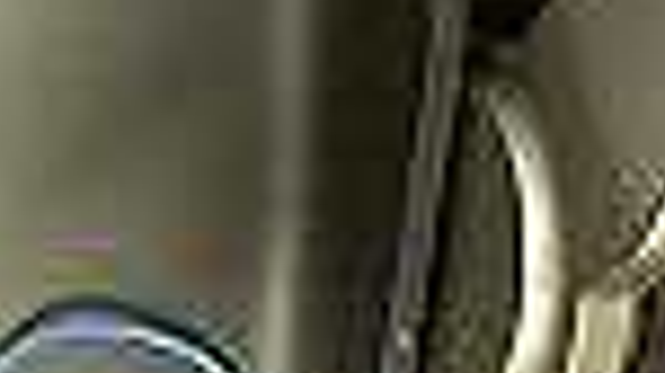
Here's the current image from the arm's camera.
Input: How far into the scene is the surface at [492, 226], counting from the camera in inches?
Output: 8.5 inches.
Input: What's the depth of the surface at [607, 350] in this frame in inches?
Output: 7.6 inches.
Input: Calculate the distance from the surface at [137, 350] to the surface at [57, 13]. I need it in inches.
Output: 4.0 inches.
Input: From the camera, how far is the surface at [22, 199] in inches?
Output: 9.3 inches.
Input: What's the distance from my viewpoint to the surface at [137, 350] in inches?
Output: 9.8 inches.
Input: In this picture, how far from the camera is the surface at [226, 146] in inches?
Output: 9.8 inches.
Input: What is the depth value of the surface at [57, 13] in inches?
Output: 9.1 inches.
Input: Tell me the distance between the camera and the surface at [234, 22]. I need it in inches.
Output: 9.6 inches.
